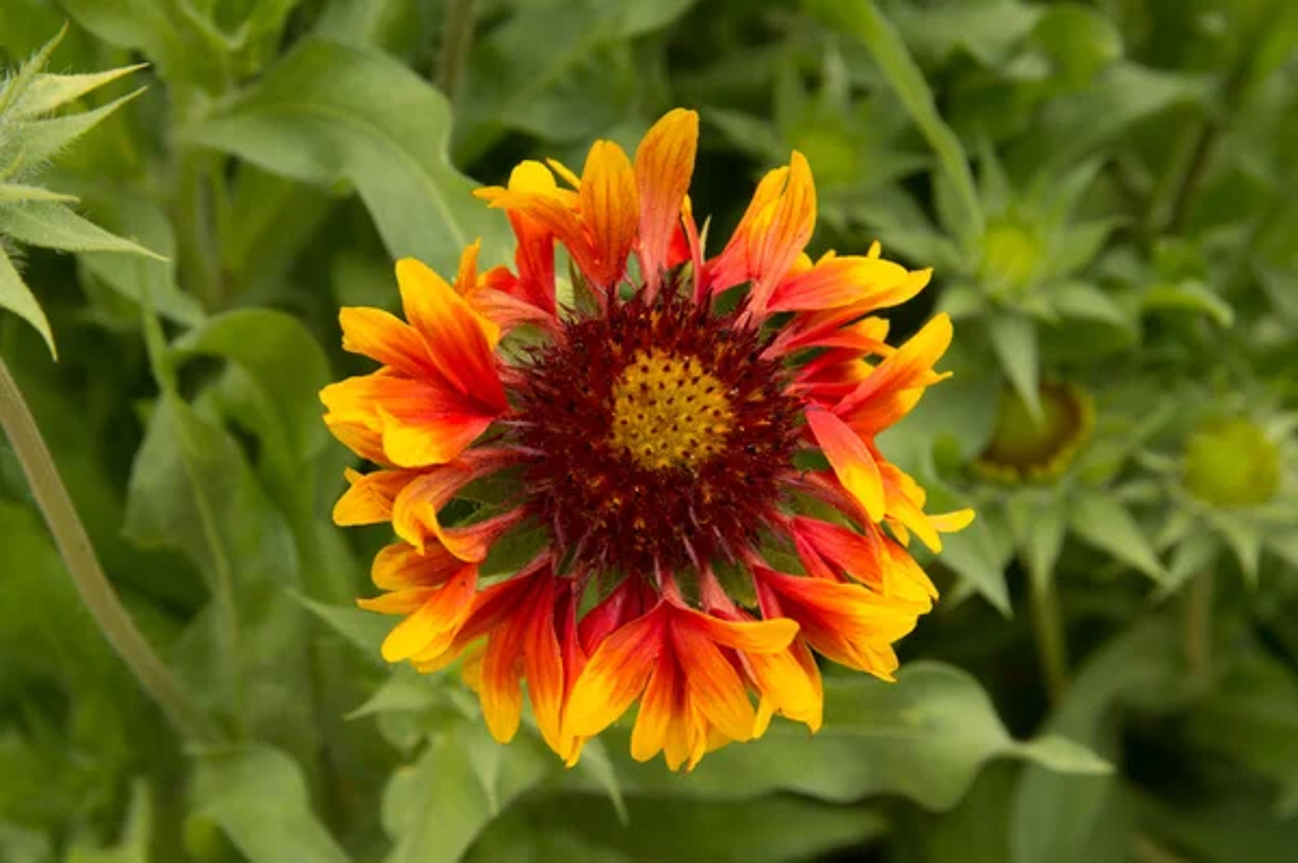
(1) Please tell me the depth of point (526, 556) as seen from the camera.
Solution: 22.3 cm
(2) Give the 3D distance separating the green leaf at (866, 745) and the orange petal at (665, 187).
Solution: 8.6 cm
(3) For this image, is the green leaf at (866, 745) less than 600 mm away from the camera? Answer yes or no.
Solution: yes
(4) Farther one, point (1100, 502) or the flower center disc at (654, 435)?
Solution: point (1100, 502)
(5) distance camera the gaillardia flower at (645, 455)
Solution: 22.4 cm
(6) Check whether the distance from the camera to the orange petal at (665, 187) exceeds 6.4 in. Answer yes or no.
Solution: yes
